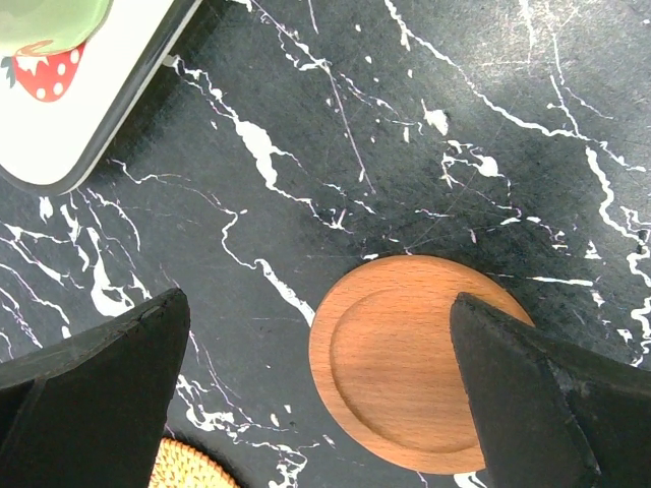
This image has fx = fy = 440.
1. How far do you reckon the point at (151, 101) is from the point at (307, 47) in centimetres? Roughly is fine. Tell me briefly.
Roughly 8 centimeters.
2. How far do you reckon the point at (403, 40) is from the point at (492, 315) in centimetres? Roughly is fine. Tell me briefly.
Roughly 9 centimeters.
3. How far do you reckon the point at (126, 249) is from the point at (403, 133) in centimetres? Roughly is fine. Tell me briefly.
Roughly 15 centimeters.
4. Does the point at (497, 296) or the point at (126, 249) sit farther from the camera? Tell me briefly.
the point at (126, 249)
5. Camera distance of the point at (151, 101) in centimetres? Roughly is fine. Tell me briefly.
18 centimeters.
6. Could you estimate how far the point at (403, 133) is from the camera in centimetres? Roughly is fine. Tell me briefly.
Roughly 15 centimeters from the viewpoint.
7. Depth reading at the point at (403, 40) in centimetres? Roughly is fine. Tell me briefly.
It's 14 centimeters away.
8. How far is the point at (307, 47) from where the picture was taken in centimetres? Roughly is fine. Tell me briefly.
The point at (307, 47) sits about 15 centimeters away.
